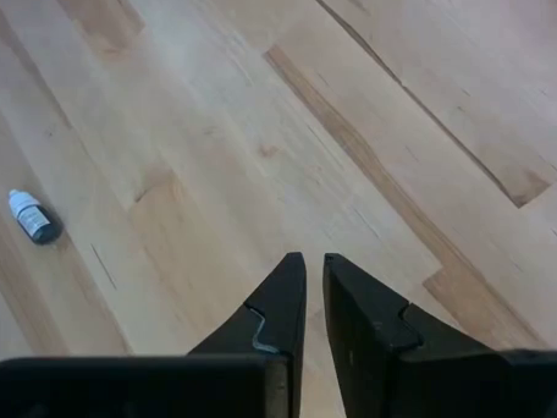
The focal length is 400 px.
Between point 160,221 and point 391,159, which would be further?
point 160,221

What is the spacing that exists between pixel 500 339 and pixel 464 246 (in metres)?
0.045

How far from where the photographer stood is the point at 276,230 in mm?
224

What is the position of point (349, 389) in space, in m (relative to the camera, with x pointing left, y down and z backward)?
(-0.016, 0.040, -0.089)

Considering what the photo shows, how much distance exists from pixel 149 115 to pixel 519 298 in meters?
0.234

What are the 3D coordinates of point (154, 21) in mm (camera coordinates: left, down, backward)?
(82, -125, -264)

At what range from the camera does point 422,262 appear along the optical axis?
197 millimetres

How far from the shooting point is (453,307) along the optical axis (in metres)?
0.190

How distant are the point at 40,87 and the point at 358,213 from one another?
25.2 centimetres

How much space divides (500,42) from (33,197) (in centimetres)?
30.2

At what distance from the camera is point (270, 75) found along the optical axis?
232 millimetres

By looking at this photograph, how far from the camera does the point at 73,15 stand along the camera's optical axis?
28.9 centimetres

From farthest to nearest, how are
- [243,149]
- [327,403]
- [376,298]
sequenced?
1. [243,149]
2. [327,403]
3. [376,298]

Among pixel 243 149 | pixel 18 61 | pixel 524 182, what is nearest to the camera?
pixel 524 182

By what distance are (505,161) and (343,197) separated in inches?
3.11

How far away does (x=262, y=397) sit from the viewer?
0.119 feet

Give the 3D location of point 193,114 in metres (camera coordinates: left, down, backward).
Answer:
(0.053, -0.059, -0.248)

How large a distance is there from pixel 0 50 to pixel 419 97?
1.046 ft

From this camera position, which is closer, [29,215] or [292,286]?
[292,286]

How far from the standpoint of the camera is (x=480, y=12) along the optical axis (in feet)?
0.644

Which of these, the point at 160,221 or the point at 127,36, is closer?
the point at 160,221

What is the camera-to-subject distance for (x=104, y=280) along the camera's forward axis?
26.1 centimetres

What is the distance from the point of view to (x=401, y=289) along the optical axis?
0.199 meters
